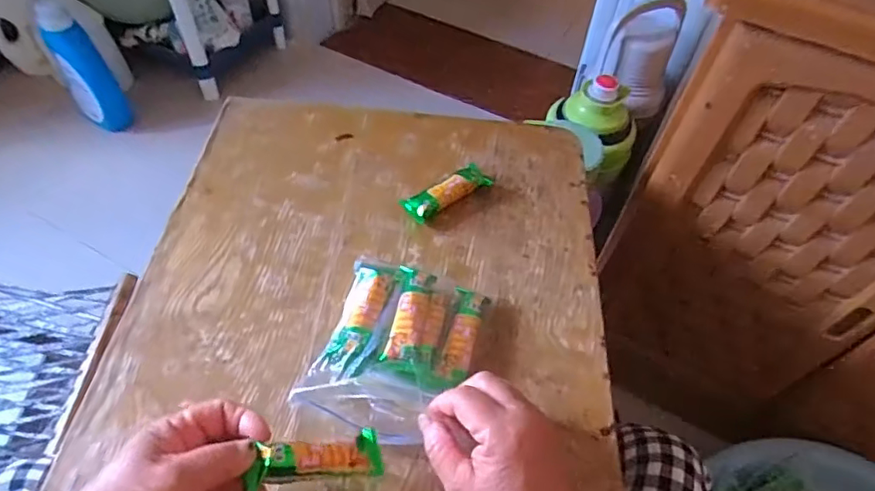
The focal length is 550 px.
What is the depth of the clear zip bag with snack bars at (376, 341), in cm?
42.6
